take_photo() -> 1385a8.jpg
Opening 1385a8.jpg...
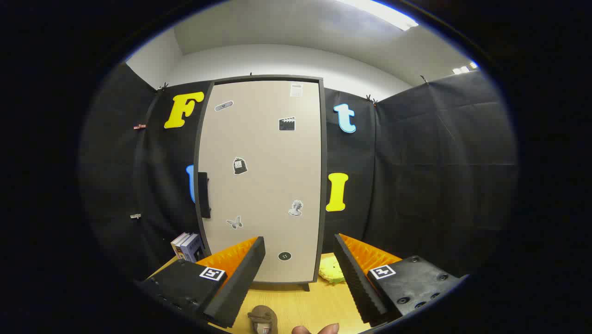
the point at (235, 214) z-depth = 0.402m
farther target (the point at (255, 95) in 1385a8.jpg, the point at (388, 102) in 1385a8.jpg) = the point at (388, 102) in 1385a8.jpg
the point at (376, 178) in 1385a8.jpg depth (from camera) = 1.015m
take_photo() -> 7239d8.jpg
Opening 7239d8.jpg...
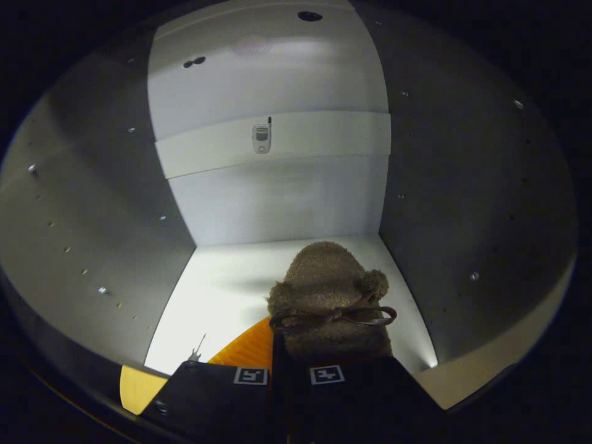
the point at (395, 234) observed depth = 0.270m
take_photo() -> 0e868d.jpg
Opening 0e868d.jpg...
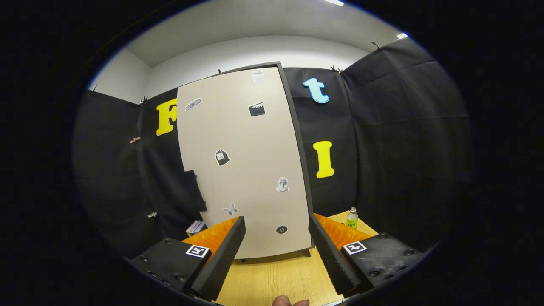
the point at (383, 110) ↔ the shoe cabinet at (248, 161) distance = 0.955m
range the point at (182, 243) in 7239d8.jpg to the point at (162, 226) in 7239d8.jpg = 0.065m
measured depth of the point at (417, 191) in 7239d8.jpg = 0.198m
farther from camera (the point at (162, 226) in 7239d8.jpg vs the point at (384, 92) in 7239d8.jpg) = the point at (162, 226) in 7239d8.jpg
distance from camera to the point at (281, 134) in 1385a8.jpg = 0.409m
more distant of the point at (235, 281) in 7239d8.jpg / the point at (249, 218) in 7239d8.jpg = the point at (249, 218) in 7239d8.jpg
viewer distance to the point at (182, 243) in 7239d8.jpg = 0.319m
